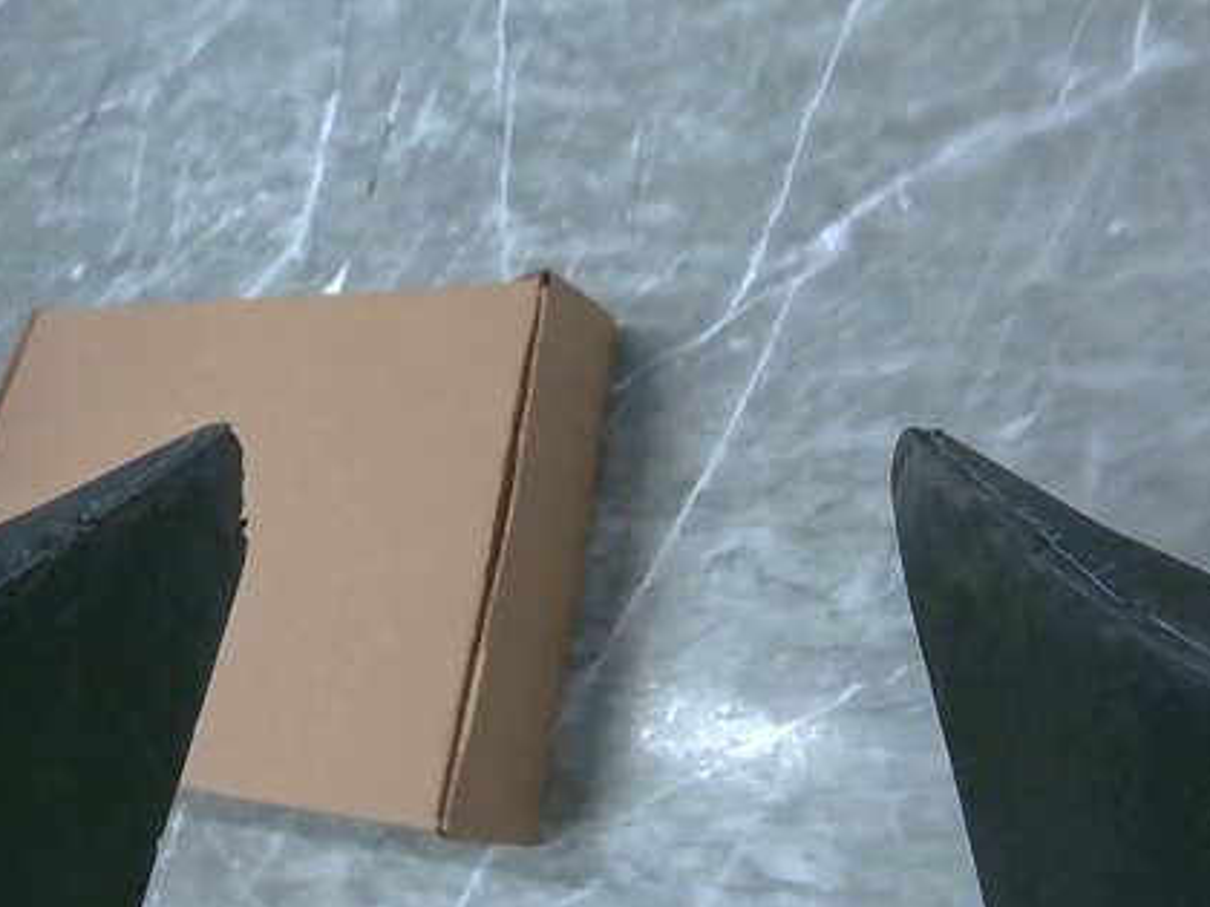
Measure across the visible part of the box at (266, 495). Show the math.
Physical size ≈ 17.8 cm
Edges: (219, 792), (298, 297)
Size in pixels = √((298 − 219)² + (792 − 297)²) = 501 px
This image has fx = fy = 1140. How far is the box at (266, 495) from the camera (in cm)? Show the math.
Distance from the camera = focal length × physical size ÷ size in pixels = 1140 × 17.8 ÷ 501 = 40.5 cm
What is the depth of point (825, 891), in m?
0.340
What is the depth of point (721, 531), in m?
0.406
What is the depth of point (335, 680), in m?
0.362
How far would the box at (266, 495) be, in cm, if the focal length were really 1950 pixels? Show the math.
Distance from the camera = focal length × physical size ÷ size in pixels = 1950 × 17.8 ÷ 501 = 69.3 cm
